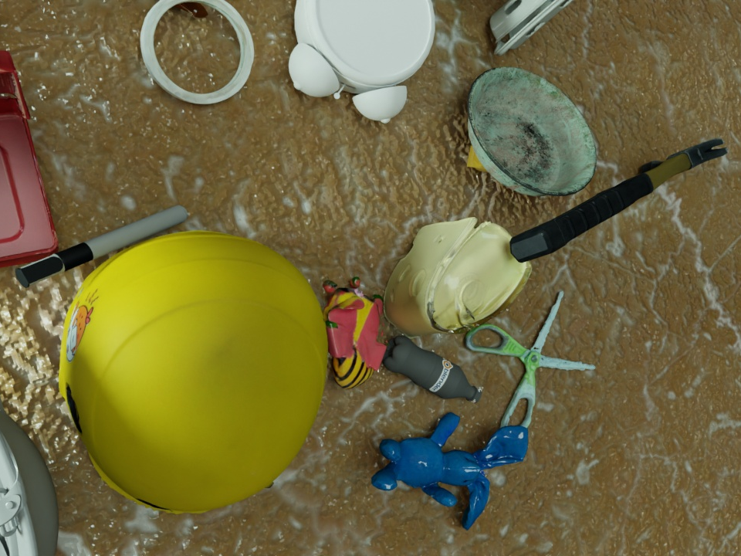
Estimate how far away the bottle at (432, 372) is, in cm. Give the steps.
Edges: (386, 347), (480, 398)
Actual size ~ 10.5 cm
Size in pixels = sqrt((480 - 386)**2 + (398 - 347)**2) = 107 px
Focal length ~ 710 px
Depth = focal length * actual size / size in pixels = 710 * 10.5 / 107 = 69.7 cm
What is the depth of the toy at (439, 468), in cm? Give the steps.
Edges: (380, 443), (489, 493)
Actual size ~ 11.6 cm
Size in pixels = sqrt((489 - 380)**2 + (493 - 443)**2) = 120 px
Depth = focal length * actual size / size in pixels = 710 * 11.6 / 120 = 68.6 cm
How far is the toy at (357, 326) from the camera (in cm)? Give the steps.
Edges: (351, 279), (362, 383)
Actual size ~ 9.7 cm
Size in pixels = sqrt((362 - 351)**2 + (383 - 279)**2) = 105 px
Depth = focal length * actual size / size in pixels = 710 * 9.7 / 105 = 65.6 cm
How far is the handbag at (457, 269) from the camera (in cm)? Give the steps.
Edges: (390, 276), (529, 276)
Actual size ~ 13.1 cm
Size in pixels = 529 - 390 = 139 px
Depth = focal length * actual size / size in pixels = 710 * 13.1 / 139 = 66.9 cm
